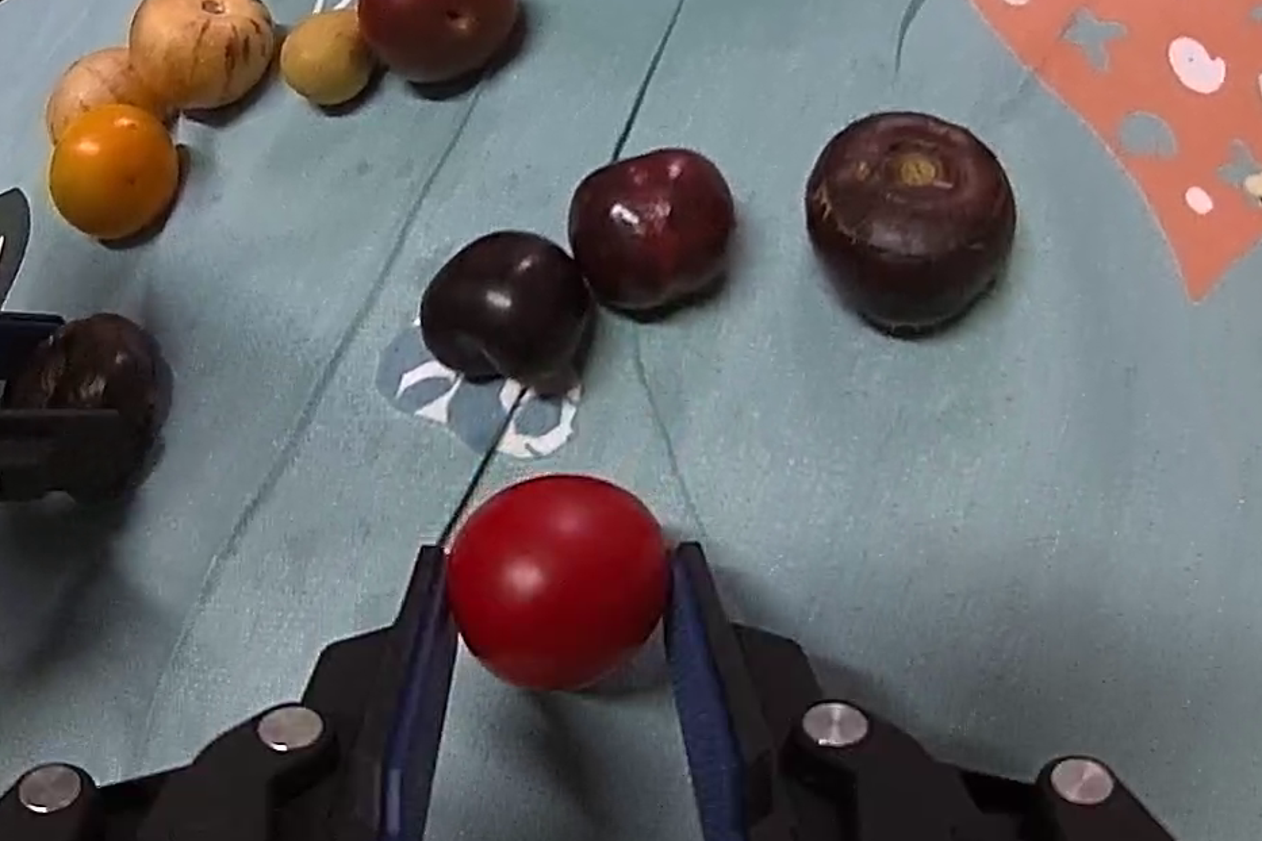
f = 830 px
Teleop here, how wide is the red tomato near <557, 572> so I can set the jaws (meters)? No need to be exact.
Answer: 0.03 meters
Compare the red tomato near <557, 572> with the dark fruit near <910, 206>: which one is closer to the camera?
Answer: The red tomato
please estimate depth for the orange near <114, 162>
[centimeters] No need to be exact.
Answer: 20 centimeters
